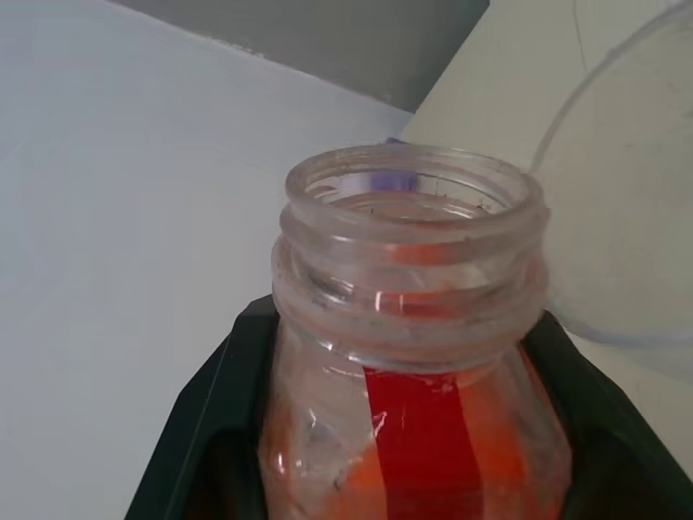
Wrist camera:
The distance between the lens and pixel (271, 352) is 0.068 meters.
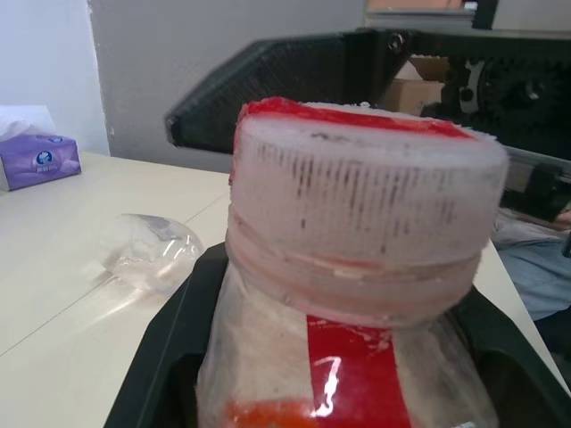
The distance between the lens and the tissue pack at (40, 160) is 0.536 meters.
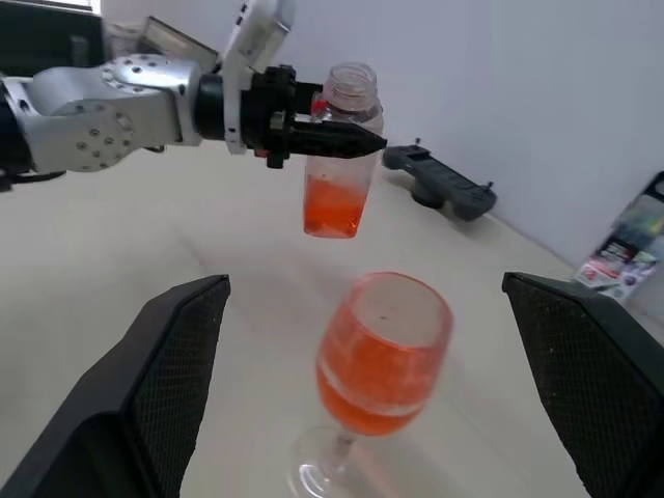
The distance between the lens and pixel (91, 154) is 0.278 meters.
